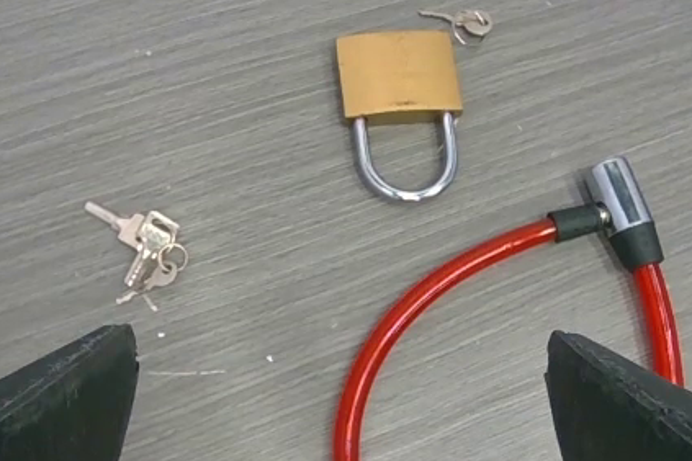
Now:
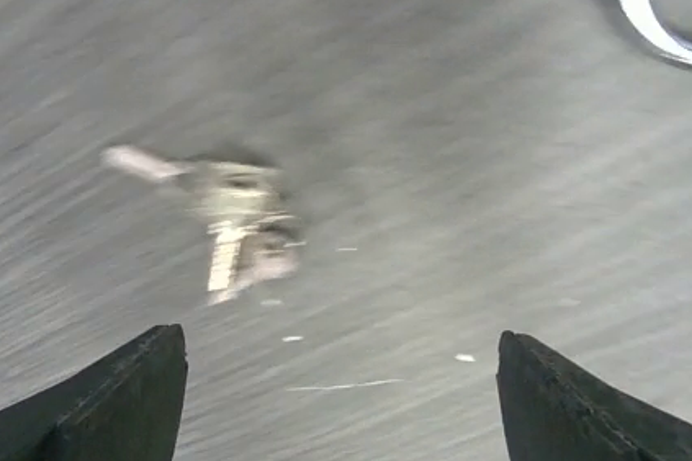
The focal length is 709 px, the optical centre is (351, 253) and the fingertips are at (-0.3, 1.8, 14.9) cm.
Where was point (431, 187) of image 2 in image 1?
[265, 249]
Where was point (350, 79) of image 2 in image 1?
[233, 189]
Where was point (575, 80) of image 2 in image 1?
[344, 207]
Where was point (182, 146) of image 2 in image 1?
[130, 208]
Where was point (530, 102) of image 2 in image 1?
[322, 213]
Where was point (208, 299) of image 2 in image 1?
[113, 301]
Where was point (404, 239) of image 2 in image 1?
[245, 277]
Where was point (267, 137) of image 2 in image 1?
[180, 210]
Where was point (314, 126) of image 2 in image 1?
[208, 209]
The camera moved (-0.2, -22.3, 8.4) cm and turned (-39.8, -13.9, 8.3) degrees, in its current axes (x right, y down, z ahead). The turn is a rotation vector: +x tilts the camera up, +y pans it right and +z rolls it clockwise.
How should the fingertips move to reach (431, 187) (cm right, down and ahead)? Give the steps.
In image 1: (265, 249)
Lens distortion: small
With the camera's turn undone = (265, 249) rotated by (39.8, 13.9, -8.3) degrees = (401, -341)
Disparity in y = -341 - 187 = -528 px
Pixels from centre = -341 - 253 = -594 px
Depth = (focal length × move down - pixels from centre × move ahead) / disparity = (709 × (-22.3) - (-594) × 8.4) / (-528) = (-15810.7 - (-4989.6)) / (-528) = -10821.1 / (-528) = 20.5 cm
Right of the camera = (x - centre x) × depth / focal length = (431 - 351) × 20.5 / 709 = 2.3 cm
Down from the camera = (y - centre y) × depth / focal length = (187 - 253) × 20.5 / 709 = -1.9 cm
From the fingertips = (right, down, depth) - fingertips = (2.3, -1.9, 20.5) - (-0.3, 1.8, 14.9) = (2.6, -3.7, 5.6) cm
Is that point where the fingertips would close? no
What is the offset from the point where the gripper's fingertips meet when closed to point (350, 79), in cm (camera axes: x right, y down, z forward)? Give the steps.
In image 1: (233, 189)
Lens distortion: small
With the camera's turn undone = (233, 189) rotated by (39.8, 13.9, -8.3) degrees = (344, -434)
Disparity in y = -434 - 79 = -513 px
Pixels from centre = -434 - 253 = -687 px
Depth = (focal length × move down - pixels from centre × move ahead) / disparity = (709 × (-22.3) - (-687) × 8.4) / (-513) = (-15810.7 - (-5770.8)) / (-513) = -10039.9 / (-513) = 19.6 cm
Right of the camera = (x - centre x) × depth / focal length = (350 - 351) × 19.6 / 709 = 0.0 cm
Down from the camera = (y - centre y) × depth / focal length = (79 - 253) × 19.6 / 709 = -4.8 cm
From the fingertips = (right, down, depth) - fingertips = (0.0, -4.8, 19.6) - (-0.3, 1.8, 14.9) = (0.3, -6.6, 4.7) cm
Is that point where the fingertips would close? no
